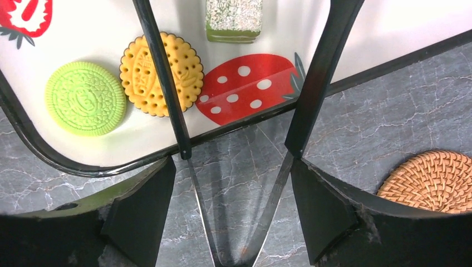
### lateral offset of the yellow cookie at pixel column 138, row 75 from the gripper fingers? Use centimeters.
left by 5.5 centimeters

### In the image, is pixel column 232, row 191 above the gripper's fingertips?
no

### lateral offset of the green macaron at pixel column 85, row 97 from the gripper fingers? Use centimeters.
left by 8.5 centimeters

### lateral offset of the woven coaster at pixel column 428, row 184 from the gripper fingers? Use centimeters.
right by 14.6 centimeters

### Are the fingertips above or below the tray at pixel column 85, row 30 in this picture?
below

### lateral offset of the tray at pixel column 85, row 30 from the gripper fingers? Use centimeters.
left by 8.5 centimeters

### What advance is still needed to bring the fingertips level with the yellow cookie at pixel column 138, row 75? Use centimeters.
3.4 centimeters

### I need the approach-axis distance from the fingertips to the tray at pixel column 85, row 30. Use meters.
0.053 meters

